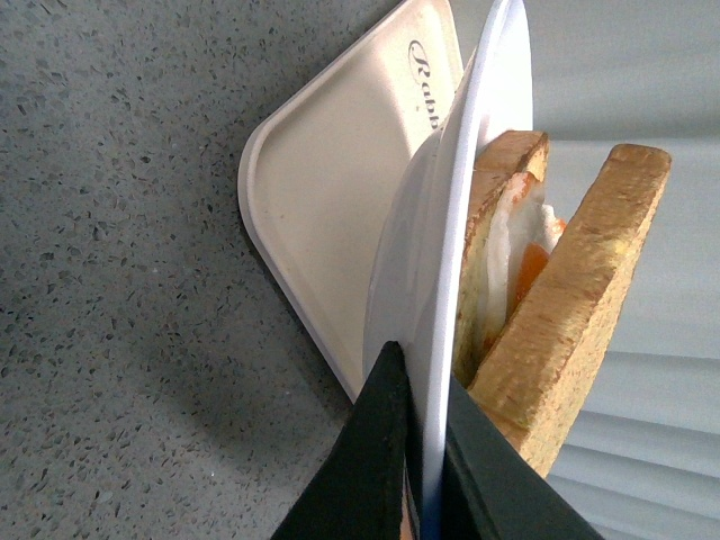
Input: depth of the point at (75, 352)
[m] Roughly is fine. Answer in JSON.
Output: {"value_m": 0.13}
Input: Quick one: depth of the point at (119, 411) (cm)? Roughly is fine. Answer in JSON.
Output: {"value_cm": 14}
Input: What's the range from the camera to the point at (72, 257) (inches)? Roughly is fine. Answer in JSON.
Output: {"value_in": 5}
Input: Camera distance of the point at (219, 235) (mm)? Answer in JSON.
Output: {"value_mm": 168}
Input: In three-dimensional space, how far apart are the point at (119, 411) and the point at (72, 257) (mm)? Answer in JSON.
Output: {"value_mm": 50}
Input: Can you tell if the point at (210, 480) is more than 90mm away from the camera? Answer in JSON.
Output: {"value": true}
